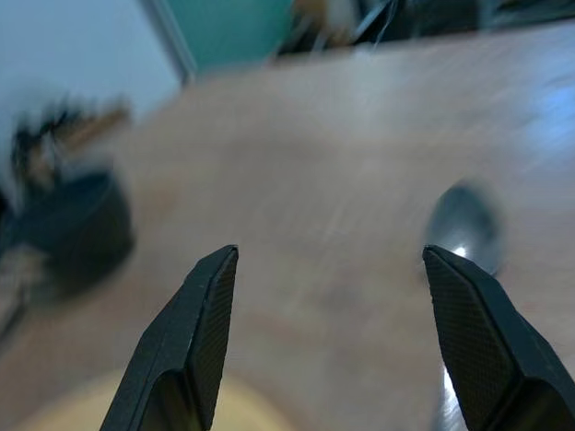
<question>For this photo, is the spot at [500, 408] or the spot at [352, 207] closer to the camera? Tell me briefly.</question>
<answer>The spot at [500, 408], it seems.</answer>
<question>I want to know how far the spot at [494, 226] is from the camera. Tell me briefly.</question>
<answer>19.6 cm.</answer>
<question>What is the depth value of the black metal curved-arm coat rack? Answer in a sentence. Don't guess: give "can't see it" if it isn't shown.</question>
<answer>can't see it</answer>
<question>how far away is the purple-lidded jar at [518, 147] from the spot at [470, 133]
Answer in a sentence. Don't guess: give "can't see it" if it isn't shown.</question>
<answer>can't see it</answer>
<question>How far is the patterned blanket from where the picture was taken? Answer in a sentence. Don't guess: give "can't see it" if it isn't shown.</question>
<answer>can't see it</answer>
<question>Tell me how far into the scene the spoon sits, measured from the camera. Answer in a sentence. Don't guess: give "can't see it" if it isn't shown.</question>
<answer>The camera is 20.2 cm from the spoon.</answer>
